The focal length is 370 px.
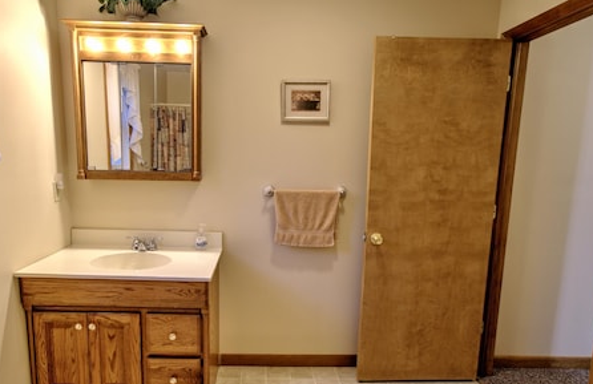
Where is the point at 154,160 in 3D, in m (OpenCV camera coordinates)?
(-0.87, -0.19, 2.18)

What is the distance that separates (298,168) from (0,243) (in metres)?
1.62

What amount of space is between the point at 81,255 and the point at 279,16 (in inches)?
72.8

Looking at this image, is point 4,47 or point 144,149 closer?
point 4,47

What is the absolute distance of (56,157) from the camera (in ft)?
6.84

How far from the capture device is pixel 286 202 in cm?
230

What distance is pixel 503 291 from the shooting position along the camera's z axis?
2.55 meters

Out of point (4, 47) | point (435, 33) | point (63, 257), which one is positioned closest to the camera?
point (4, 47)

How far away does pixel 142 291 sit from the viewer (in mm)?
1800

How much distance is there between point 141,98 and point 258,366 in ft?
6.19

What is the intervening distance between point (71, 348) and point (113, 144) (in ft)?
3.85

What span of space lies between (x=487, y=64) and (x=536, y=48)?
0.45 m

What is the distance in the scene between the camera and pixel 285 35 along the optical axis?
2.28 meters

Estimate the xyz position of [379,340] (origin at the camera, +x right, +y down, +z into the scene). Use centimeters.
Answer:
(52, 95, 232)

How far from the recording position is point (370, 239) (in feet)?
7.39

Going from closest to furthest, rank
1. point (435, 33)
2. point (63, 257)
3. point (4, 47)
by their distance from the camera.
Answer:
point (4, 47) < point (63, 257) < point (435, 33)

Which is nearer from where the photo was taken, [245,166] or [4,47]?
[4,47]

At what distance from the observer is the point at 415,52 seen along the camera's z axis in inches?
86.1

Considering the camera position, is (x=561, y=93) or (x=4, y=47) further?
(x=561, y=93)

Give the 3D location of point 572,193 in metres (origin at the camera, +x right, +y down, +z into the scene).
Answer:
(1.77, 0.02, 2.52)

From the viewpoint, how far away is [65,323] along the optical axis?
1777mm

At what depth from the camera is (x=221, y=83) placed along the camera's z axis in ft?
7.43

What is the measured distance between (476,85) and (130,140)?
205cm
